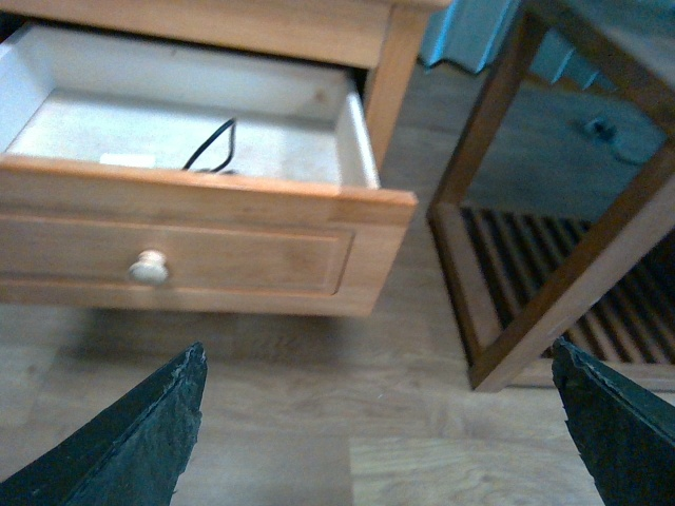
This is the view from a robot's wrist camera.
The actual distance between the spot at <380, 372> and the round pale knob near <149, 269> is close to 44.2 cm.
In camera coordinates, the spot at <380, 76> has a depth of 43.4 cm.
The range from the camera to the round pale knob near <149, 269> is 28.8 cm.
